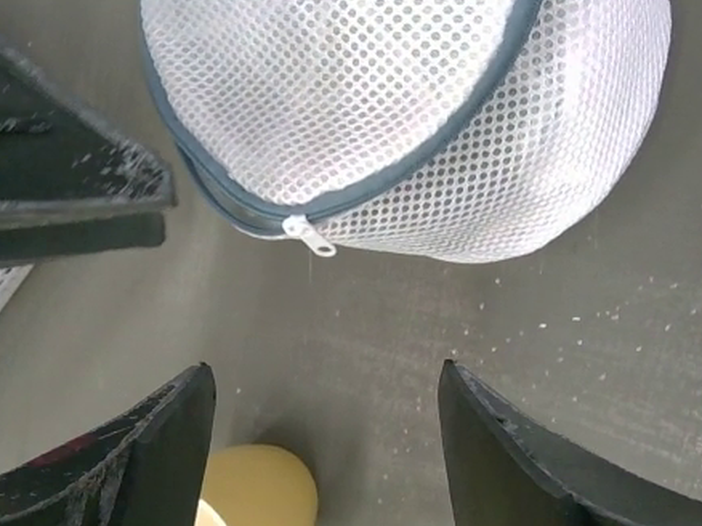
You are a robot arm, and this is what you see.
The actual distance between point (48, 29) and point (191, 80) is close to 25.5 cm.
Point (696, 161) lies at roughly 28.7 cm from the camera.
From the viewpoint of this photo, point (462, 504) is 12.3 cm away.
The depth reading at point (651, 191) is 29.3 cm.
